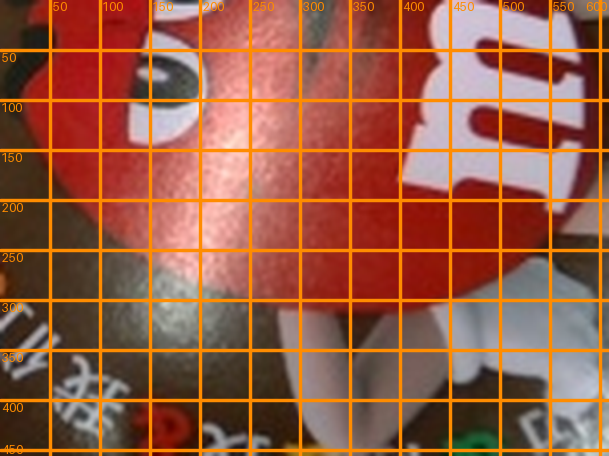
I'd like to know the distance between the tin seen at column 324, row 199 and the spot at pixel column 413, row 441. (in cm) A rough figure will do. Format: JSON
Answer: {"value_cm": 2}
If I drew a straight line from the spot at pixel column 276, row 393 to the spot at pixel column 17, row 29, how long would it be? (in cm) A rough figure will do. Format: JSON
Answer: {"value_cm": 4}
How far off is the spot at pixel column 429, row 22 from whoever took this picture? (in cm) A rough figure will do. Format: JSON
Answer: {"value_cm": 8}
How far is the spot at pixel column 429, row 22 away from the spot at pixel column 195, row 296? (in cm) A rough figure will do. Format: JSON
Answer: {"value_cm": 4}
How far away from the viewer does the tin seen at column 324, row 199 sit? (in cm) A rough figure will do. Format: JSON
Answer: {"value_cm": 7}
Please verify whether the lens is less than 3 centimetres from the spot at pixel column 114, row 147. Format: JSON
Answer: {"value": false}
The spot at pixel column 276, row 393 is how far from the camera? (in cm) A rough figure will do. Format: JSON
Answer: {"value_cm": 7}
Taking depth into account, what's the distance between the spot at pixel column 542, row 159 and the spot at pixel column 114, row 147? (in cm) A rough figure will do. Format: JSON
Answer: {"value_cm": 4}
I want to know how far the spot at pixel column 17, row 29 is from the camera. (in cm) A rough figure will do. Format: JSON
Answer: {"value_cm": 8}
